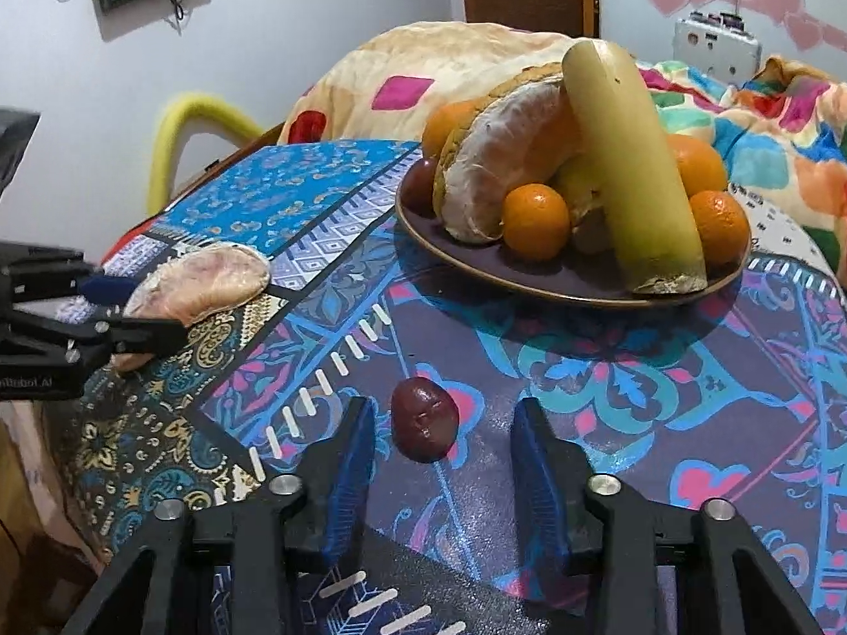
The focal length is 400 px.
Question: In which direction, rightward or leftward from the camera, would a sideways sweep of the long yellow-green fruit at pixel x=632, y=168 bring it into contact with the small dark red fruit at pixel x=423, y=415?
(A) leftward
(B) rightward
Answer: (A)

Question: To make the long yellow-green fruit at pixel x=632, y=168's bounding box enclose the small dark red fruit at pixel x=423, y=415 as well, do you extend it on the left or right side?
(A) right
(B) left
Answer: (B)

